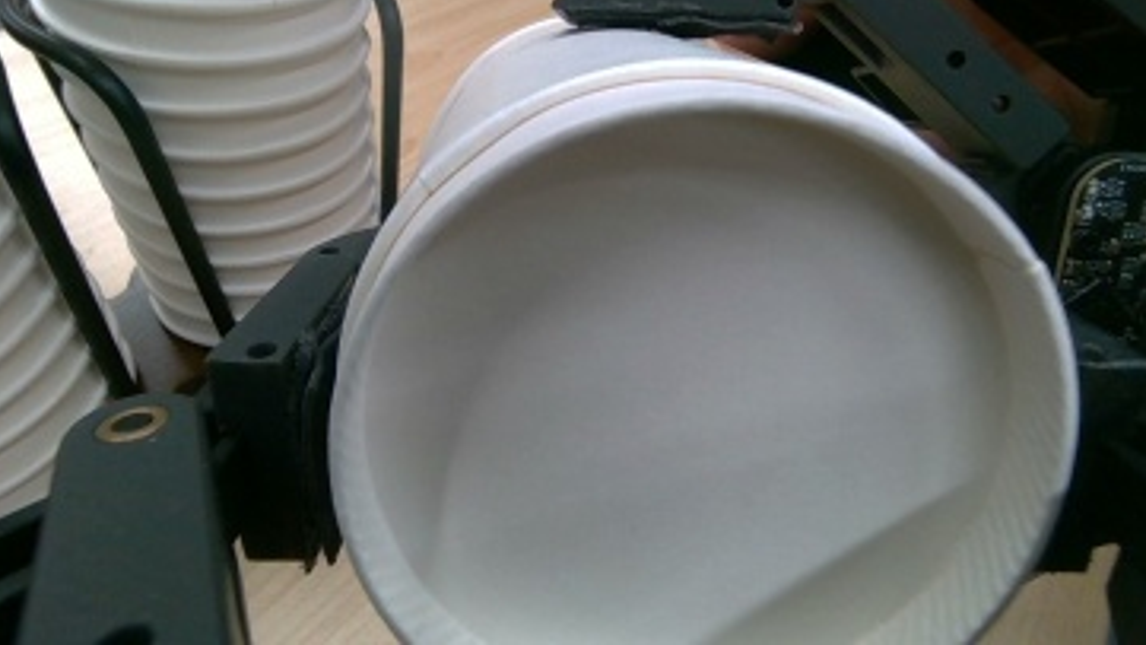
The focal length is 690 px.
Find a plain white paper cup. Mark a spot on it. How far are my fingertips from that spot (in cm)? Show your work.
Where the fingertips would meet: pixel (620, 309), depth ≈ 11.4 cm
Plain white paper cup: pixel (703, 430), depth ≈ 7.1 cm
Ahead = object depth - fingertip depth = 7.1 - 11.4 = -4.3 cm
Right of the fingertips ≈ 0.5 cm
Down from the fingertips ≈ 1.0 cm
Distance = sqrt(ahead^2 + right^2 + down^2) = sqrt((-4.3)^2 + 0.5^2 + 1.0^2) = 4.4 cm
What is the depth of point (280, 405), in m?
0.07
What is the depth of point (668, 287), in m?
0.07
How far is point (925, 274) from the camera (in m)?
0.07
